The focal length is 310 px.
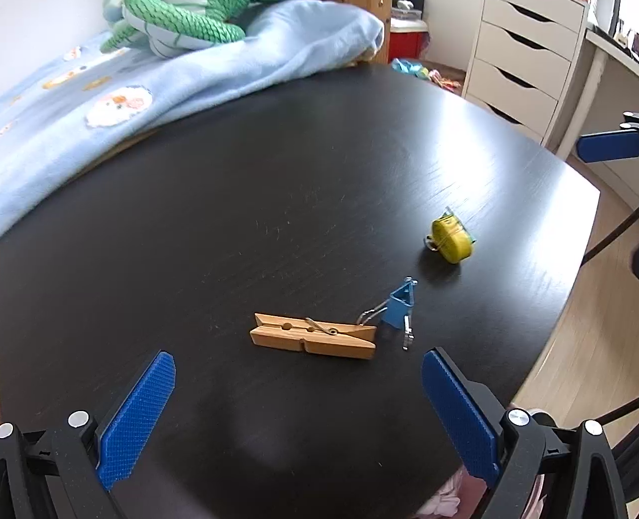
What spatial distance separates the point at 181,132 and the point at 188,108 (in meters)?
0.041

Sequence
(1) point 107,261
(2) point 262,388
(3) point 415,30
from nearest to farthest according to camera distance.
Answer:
(2) point 262,388 < (1) point 107,261 < (3) point 415,30

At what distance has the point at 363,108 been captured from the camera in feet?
1.019

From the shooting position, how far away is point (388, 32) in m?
0.423

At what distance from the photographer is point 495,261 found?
18.5 cm

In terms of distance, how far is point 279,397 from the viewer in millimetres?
135

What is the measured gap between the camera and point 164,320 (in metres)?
0.158

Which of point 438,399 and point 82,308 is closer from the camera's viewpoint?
point 438,399

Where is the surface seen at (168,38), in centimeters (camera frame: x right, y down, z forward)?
(-20.1, -31.0, 30.4)

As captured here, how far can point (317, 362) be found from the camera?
146mm

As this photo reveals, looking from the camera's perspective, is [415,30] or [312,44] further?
[415,30]

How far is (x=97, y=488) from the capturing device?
0.123 feet

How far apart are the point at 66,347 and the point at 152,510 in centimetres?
11.5

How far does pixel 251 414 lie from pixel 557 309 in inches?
7.97

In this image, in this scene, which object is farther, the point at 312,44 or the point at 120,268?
the point at 312,44

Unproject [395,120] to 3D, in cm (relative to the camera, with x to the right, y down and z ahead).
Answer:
(8.2, -14.7, 29.6)

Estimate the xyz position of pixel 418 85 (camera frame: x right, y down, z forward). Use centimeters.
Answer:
(14.3, -24.5, 36.8)

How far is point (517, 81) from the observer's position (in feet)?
2.362

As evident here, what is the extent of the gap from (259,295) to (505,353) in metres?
0.146

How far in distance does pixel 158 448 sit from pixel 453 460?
144mm

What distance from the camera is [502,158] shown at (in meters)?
0.263

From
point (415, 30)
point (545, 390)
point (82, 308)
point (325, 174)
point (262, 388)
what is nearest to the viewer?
point (262, 388)

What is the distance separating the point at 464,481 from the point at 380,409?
0.060 m
